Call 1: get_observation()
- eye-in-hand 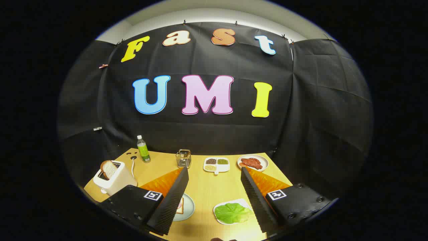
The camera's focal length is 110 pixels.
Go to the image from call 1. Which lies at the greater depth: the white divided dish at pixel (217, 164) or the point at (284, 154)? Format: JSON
{"estimate": "point at (284, 154)"}
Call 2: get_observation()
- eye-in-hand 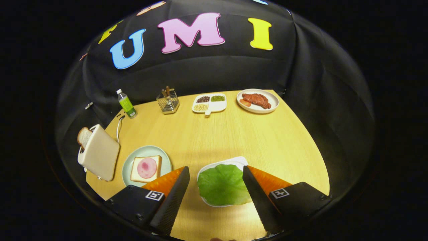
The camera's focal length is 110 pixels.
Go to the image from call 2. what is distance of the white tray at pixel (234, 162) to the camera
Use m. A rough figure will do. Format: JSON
{"estimate_m": 0.29}
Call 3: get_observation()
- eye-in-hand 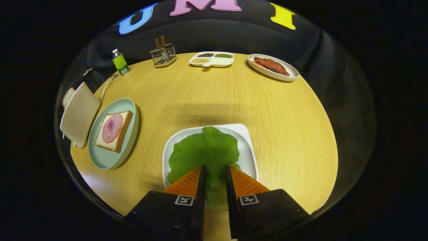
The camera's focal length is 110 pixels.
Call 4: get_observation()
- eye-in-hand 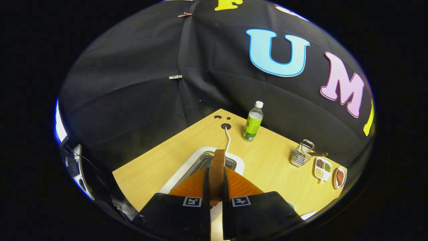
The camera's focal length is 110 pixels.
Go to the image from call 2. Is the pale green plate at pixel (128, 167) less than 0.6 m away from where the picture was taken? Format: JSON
{"estimate": true}
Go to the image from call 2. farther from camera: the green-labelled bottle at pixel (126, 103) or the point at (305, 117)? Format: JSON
{"estimate": "point at (305, 117)"}
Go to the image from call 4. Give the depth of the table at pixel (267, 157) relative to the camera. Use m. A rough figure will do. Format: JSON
{"estimate_m": 0.43}
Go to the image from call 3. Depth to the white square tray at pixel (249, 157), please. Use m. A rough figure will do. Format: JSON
{"estimate_m": 0.16}
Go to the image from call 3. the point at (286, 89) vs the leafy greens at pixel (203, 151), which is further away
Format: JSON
{"estimate": "point at (286, 89)"}
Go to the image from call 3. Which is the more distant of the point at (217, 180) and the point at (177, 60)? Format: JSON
{"estimate": "point at (177, 60)"}
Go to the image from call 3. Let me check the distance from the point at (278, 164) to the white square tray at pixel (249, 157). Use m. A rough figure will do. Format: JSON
{"estimate_m": 0.06}
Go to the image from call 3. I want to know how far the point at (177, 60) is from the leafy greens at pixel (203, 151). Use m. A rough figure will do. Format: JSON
{"estimate_m": 0.48}
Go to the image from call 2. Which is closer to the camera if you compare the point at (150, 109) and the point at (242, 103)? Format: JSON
{"estimate": "point at (242, 103)"}
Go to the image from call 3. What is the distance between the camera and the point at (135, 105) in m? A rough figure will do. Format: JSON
{"estimate_m": 0.19}
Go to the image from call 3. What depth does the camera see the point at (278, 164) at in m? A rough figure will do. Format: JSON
{"estimate_m": 0.16}
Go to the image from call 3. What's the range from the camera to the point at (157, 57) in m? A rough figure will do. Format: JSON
{"estimate_m": 0.32}
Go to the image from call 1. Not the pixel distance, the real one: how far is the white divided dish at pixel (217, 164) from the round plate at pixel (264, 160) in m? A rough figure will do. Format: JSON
{"estimate_m": 0.32}
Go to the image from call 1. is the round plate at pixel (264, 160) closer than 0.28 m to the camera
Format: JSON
{"estimate": false}
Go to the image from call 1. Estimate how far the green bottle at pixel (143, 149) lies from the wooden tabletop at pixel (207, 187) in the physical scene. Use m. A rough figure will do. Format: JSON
{"estimate_m": 0.48}
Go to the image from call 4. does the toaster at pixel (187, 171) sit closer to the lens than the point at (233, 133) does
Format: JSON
{"estimate": true}
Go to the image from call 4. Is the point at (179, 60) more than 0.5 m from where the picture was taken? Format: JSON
{"estimate": true}
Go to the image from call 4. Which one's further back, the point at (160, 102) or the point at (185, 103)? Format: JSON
{"estimate": "point at (185, 103)"}
